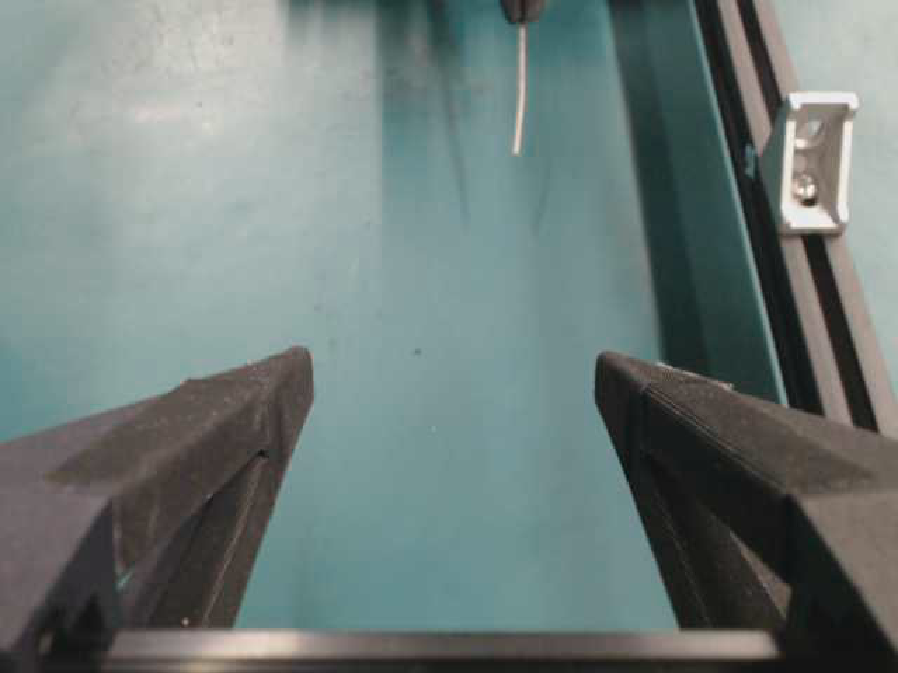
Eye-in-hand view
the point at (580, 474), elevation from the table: 0.0 centimetres
